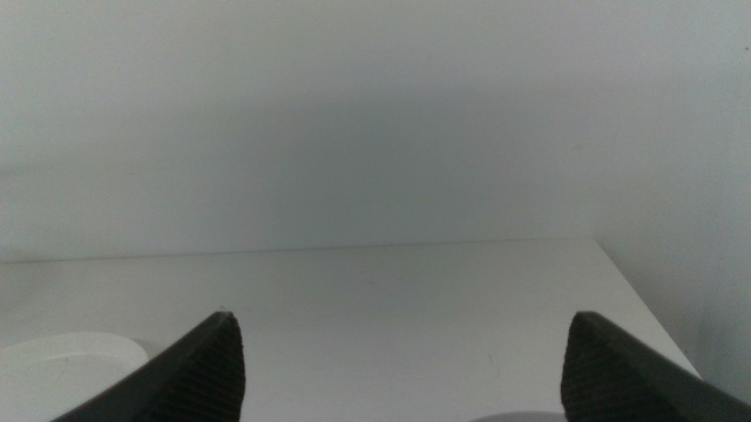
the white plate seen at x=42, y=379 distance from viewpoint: 17.7in
